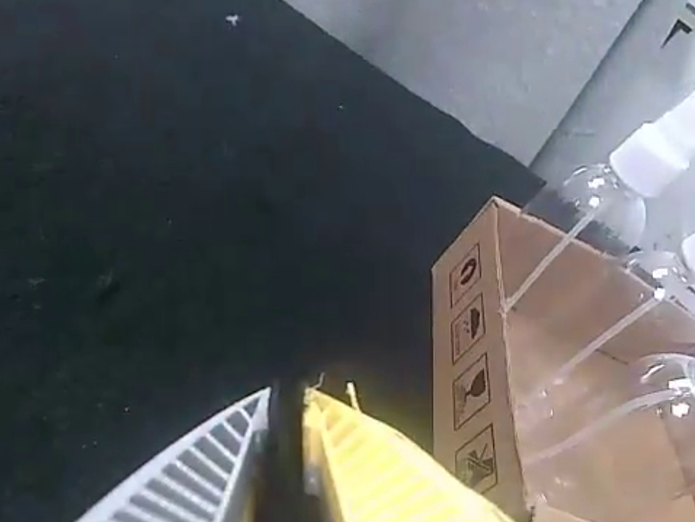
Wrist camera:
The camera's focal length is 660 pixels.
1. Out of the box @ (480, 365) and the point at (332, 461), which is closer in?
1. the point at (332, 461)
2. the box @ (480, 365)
1.
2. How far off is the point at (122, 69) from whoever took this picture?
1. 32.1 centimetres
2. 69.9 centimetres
1.
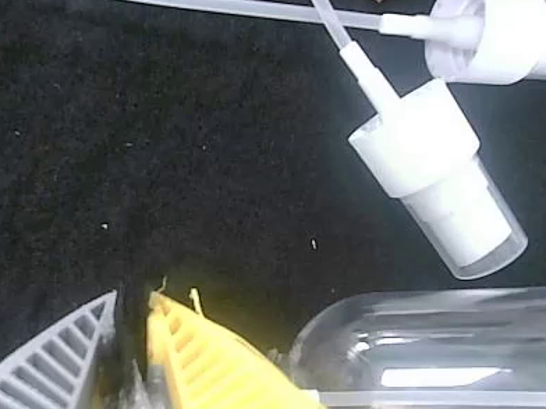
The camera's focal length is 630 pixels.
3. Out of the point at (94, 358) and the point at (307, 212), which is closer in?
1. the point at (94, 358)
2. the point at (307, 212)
1.
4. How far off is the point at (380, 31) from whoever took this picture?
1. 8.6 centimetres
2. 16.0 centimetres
2.
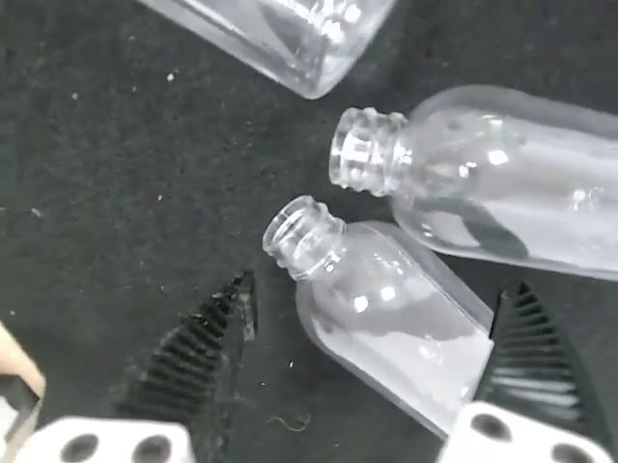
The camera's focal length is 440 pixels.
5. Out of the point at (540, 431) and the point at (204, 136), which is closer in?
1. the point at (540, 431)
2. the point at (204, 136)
1.
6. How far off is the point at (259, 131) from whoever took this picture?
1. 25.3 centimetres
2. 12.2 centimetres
2.
